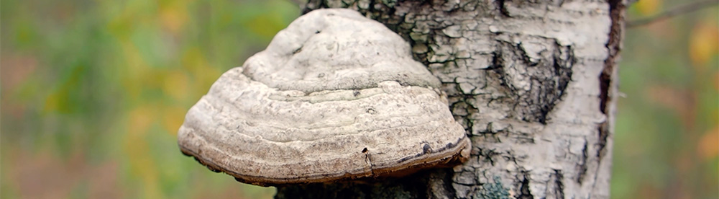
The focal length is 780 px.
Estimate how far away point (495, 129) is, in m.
0.495
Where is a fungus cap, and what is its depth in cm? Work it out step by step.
Location: (324, 108)
Edges: (186, 119), (445, 99)
Apparent span = sqrt((445 - 186)**2 + (119 - 99)**2) = 260 px
Physical span ~ 15.0 cm
Distance from the camera = focal length * physical span / apparent span = 780 * 15.0 / 260 = 45.0 cm
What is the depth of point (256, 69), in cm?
48.6
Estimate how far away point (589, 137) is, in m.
0.515
